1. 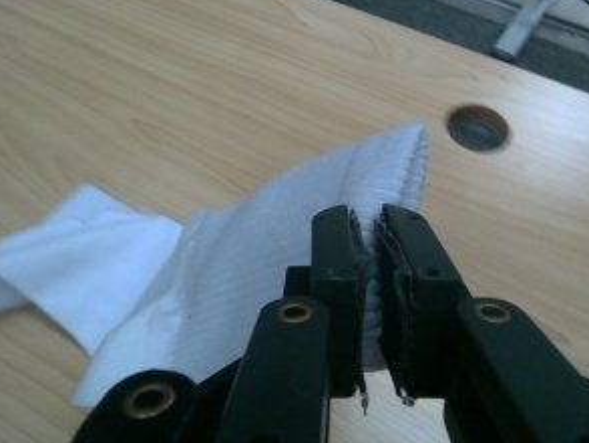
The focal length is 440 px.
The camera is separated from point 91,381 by 23 cm.
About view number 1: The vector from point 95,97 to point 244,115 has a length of 12 cm.
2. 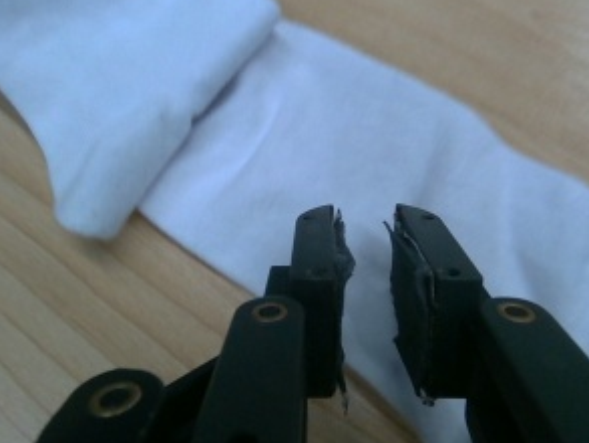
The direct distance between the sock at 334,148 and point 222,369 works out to 9 cm.
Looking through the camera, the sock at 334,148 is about 14 cm away.
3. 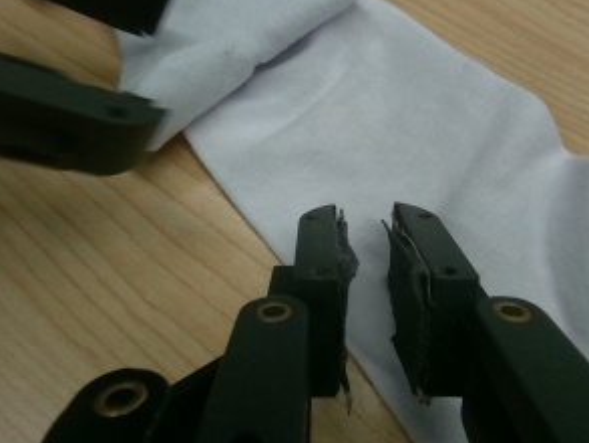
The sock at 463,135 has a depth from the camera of 13 cm.
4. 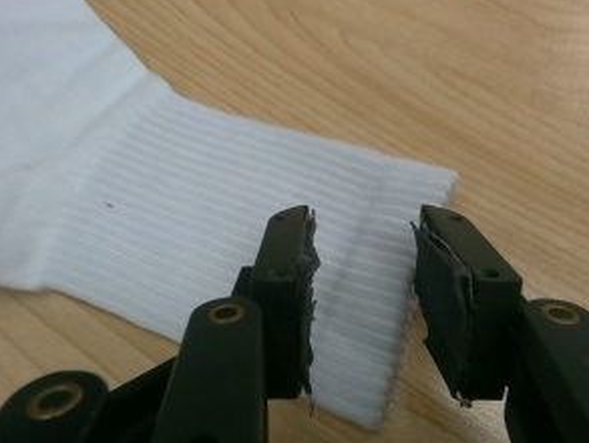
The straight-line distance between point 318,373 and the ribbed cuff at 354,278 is 2 cm.
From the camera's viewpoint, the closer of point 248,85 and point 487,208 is point 487,208.
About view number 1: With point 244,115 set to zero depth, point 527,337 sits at -27 cm.
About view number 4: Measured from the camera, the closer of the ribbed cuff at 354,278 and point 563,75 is the ribbed cuff at 354,278.
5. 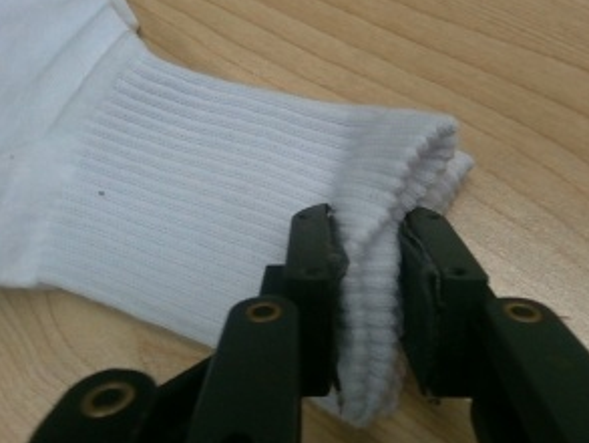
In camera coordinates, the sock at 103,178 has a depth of 13 cm.
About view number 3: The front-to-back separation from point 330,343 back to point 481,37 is 7 cm.
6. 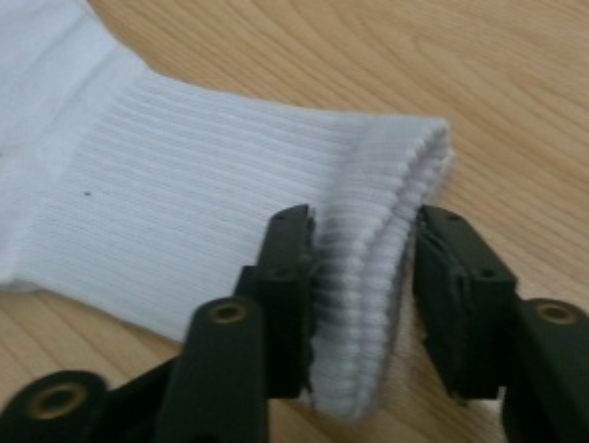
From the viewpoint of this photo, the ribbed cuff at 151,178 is 12 cm away.
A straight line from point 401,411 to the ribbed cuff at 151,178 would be 9 cm long.
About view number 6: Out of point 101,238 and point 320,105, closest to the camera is point 101,238.
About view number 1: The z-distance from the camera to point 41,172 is 31 cm.
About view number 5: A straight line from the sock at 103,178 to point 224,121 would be 4 cm long.
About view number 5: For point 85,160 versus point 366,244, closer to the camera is point 366,244.
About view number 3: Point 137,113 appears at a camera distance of 10 cm.
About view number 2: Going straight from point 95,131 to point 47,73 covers 3 cm.
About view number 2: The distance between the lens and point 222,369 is 6 cm.
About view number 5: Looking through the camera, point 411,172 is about 9 cm away.
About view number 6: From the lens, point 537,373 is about 6 cm away.
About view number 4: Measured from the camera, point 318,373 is 9 cm away.
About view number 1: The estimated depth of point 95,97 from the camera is 35 cm.
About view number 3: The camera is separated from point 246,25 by 15 cm.
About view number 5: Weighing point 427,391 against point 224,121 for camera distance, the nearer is point 427,391.
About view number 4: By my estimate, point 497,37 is 15 cm from the camera.
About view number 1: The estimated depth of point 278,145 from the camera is 32 cm.
